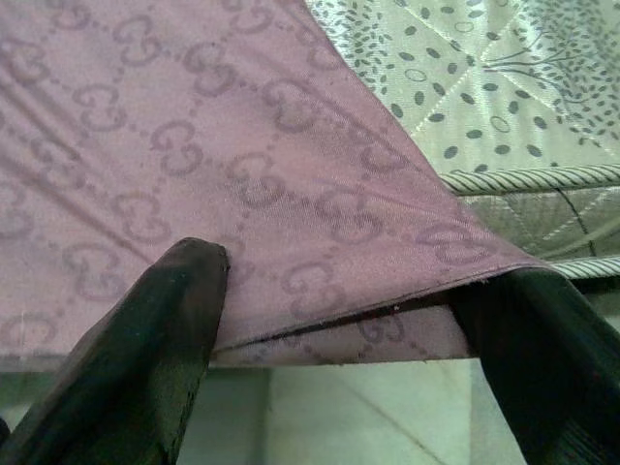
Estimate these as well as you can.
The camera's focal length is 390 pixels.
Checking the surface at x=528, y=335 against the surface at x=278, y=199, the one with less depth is the surface at x=528, y=335.
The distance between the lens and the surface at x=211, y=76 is 13.0 cm.
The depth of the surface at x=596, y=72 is 21.1 cm.
